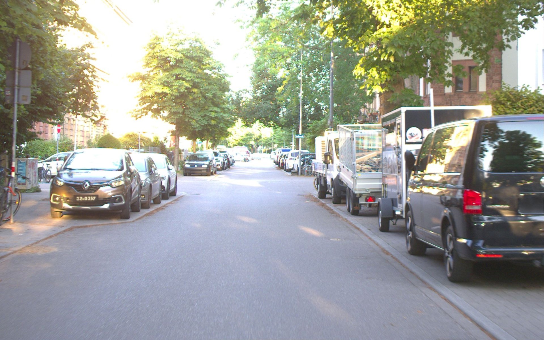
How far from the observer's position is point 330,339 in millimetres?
8087

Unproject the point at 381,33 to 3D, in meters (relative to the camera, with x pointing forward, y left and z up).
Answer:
(29.13, -3.34, 3.97)

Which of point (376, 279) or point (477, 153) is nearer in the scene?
point (477, 153)

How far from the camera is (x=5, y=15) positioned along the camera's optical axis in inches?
678

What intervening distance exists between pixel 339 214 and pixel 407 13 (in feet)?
20.8

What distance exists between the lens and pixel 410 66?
26169 millimetres

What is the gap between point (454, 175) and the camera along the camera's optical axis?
11.7 metres

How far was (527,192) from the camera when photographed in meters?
10.7

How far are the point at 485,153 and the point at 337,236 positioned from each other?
720cm

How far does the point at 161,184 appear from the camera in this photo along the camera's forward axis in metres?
26.7

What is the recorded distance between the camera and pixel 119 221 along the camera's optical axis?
68.8ft

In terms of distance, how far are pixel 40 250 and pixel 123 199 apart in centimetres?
567

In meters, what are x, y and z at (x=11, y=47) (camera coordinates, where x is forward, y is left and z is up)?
(19.52, 5.20, 2.37)

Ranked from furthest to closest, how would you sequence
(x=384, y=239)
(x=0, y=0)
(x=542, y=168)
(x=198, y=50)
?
1. (x=198, y=50)
2. (x=0, y=0)
3. (x=384, y=239)
4. (x=542, y=168)

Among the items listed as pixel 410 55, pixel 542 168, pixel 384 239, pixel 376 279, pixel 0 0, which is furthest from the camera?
pixel 410 55

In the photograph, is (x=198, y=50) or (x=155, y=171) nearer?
(x=155, y=171)

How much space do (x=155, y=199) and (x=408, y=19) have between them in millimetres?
8310

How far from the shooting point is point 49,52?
2025 cm

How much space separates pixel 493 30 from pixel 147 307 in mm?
18109

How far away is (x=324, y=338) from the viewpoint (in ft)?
26.5

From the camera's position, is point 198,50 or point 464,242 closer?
point 464,242

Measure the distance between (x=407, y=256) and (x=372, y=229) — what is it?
451cm

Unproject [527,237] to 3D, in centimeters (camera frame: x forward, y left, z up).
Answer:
(1065, -282, -77)
